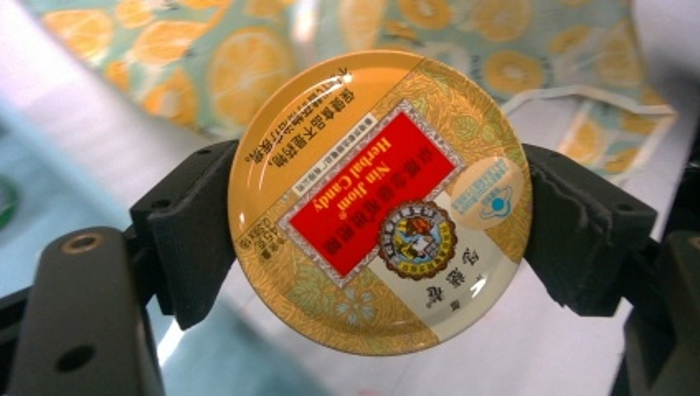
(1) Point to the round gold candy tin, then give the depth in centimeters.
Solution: (378, 203), 7.2 cm
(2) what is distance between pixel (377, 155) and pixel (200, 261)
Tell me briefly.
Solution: The 3D distance between pixel (377, 155) and pixel (200, 261) comes to 4.1 cm.
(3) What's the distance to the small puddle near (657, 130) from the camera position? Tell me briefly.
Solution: I don't see the small puddle anywhere in the frame.
